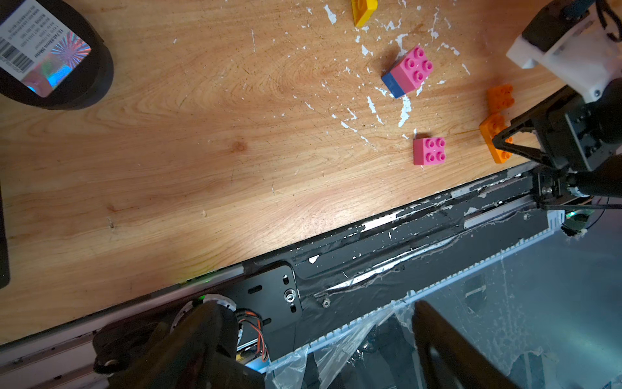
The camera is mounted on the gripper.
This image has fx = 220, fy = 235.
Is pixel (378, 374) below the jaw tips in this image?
yes
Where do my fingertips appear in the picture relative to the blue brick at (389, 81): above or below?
below
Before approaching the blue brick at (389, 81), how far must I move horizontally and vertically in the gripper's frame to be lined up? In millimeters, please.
91 mm to the right and 77 mm up
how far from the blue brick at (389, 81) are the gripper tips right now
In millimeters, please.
256 mm
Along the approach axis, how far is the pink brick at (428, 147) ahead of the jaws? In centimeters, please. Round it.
20 cm
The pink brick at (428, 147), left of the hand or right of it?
right
